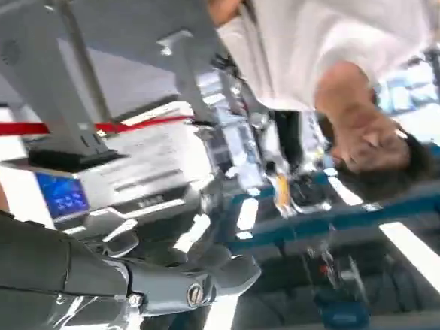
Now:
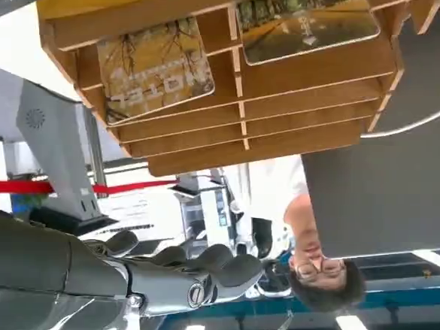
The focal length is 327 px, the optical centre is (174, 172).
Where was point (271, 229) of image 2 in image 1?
[299, 138]
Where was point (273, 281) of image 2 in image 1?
[310, 196]
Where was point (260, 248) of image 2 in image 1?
[291, 162]
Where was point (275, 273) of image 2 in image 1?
[311, 188]
